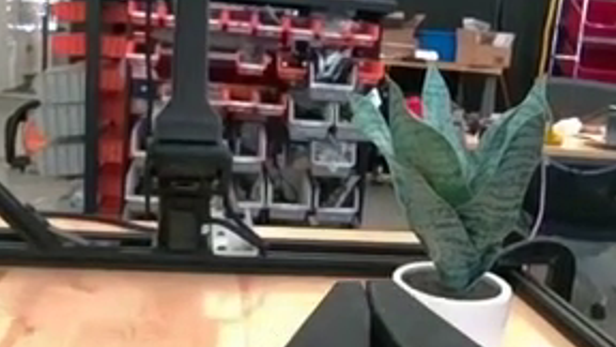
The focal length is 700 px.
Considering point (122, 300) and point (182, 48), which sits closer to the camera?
point (122, 300)

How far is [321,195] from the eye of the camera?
2.472 metres

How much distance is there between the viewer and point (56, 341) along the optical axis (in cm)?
55.6

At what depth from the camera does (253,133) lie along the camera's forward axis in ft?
7.933

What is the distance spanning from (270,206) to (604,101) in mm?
1646

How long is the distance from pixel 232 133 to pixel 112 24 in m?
0.634

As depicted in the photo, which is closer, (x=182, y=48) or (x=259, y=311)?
(x=259, y=311)

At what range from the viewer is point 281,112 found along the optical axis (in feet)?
7.745

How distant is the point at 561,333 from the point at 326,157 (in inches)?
68.85

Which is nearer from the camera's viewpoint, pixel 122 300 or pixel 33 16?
pixel 122 300

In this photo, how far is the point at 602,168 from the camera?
2.966m

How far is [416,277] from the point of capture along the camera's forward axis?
22.11 inches

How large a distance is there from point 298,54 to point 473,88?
2719 mm

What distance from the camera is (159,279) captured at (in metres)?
0.709

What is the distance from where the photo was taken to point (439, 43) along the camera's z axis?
4.726 m

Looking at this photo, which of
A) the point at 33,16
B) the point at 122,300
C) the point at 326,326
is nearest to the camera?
the point at 326,326

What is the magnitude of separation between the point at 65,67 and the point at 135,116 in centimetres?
37.8

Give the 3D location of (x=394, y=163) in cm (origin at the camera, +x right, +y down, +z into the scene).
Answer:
(6.4, -0.7, 51.5)

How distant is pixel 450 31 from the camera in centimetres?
482.1

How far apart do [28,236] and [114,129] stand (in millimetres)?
2029

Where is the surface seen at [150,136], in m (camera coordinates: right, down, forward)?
(-0.164, -0.038, 0.718)

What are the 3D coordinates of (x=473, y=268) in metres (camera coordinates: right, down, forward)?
(0.128, 0.074, 0.538)

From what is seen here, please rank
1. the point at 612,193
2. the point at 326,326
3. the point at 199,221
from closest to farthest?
the point at 326,326 → the point at 199,221 → the point at 612,193
